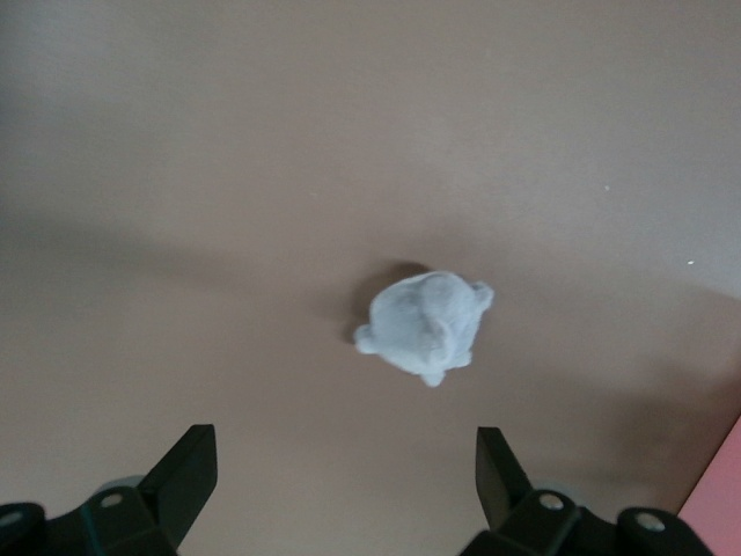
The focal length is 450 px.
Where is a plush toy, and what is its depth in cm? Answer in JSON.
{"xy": [425, 317], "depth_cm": 35.5}
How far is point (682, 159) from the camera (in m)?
0.419
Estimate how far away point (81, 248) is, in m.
0.337
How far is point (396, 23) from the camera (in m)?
0.336
